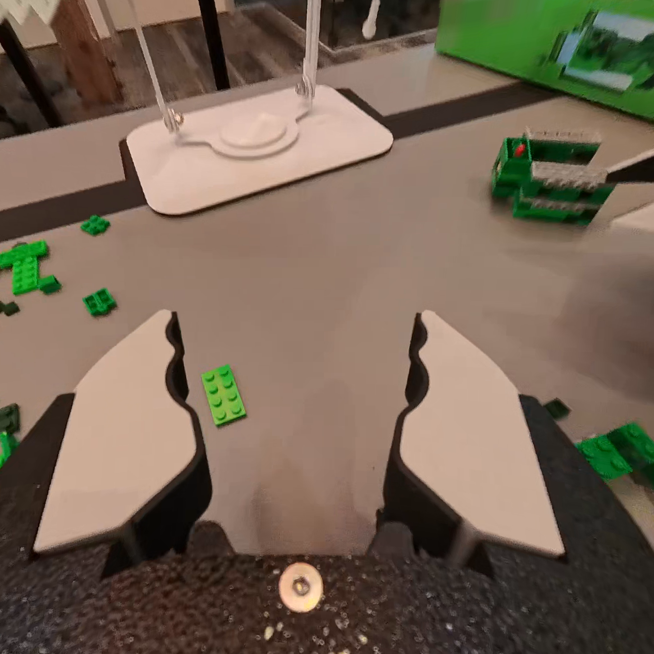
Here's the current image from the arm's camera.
Between the bright green flat plate located at <223, 394> and the model located at <548, 179>, the one more in the foreground is the bright green flat plate.
The depth of the green box located at <581, 24> is 0.358m.
Between point <582, 541> and the grey table located at <332, 258>, the more distant from the lens is the grey table located at <332, 258>.
